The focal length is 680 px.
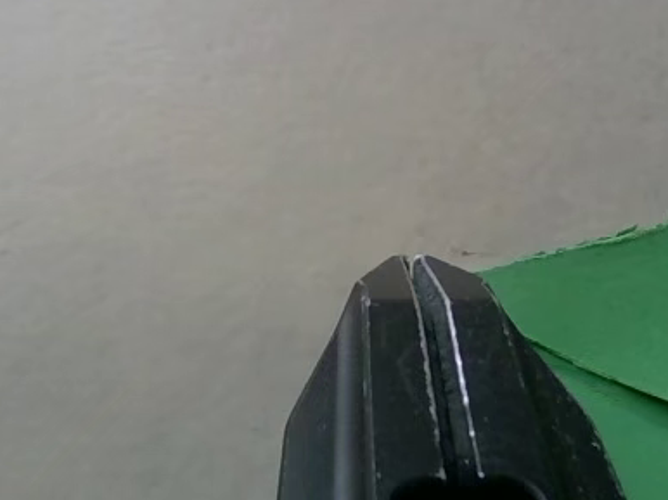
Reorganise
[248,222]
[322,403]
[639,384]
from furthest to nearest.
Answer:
[248,222]
[639,384]
[322,403]

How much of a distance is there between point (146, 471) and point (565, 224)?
75mm

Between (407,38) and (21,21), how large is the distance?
0.080 meters

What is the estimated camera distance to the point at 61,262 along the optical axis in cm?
11.1

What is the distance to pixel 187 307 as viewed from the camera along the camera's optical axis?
106 millimetres

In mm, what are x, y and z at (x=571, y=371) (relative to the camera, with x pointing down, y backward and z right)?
(17, -95, 34)

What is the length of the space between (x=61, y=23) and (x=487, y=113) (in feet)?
0.291

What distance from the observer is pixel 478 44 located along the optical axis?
0.444 ft

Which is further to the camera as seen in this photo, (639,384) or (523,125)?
(523,125)

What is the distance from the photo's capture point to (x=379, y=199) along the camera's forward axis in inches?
4.59

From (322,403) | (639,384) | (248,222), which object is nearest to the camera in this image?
(322,403)

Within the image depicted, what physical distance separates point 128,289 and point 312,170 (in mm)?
37

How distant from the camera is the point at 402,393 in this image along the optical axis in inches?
2.52

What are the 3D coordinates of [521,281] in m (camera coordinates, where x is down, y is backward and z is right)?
(0.005, -0.103, 0.029)

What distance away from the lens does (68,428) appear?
9.7cm

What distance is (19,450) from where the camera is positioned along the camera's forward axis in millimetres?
96

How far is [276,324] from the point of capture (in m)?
0.104

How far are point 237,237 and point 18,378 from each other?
0.039m

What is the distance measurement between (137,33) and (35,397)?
76 mm

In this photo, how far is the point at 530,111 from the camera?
125 mm

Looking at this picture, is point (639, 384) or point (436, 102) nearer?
point (639, 384)

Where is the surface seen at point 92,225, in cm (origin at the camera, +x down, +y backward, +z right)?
(-0.4, -11.5, -4.0)

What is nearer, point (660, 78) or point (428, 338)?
point (428, 338)
